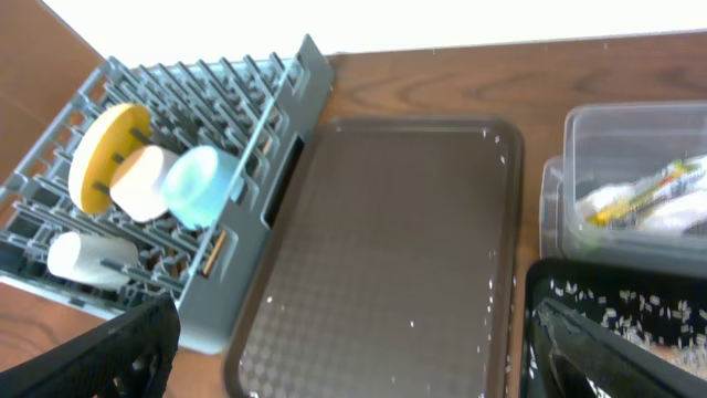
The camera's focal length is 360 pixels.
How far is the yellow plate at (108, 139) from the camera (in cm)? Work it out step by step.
Physical size ≈ 16.3 cm
Edge pixels: (77, 205), (134, 104)
Size in pixels = √((134 - 77)² + (205 - 104)²) = 116 px
Distance = focal length · physical size / size in pixels = 360 · 16.3 / 116 = 50.6 cm
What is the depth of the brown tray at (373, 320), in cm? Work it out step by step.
Physical size ≈ 30.2 cm
Edge pixels: (263, 257), (513, 257)
Size in pixels = 513 - 263 = 250 px
Distance = focal length · physical size / size in pixels = 360 · 30.2 / 250 = 43.5 cm
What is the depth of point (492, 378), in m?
0.335
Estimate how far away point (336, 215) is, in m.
0.481
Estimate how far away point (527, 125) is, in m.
0.456
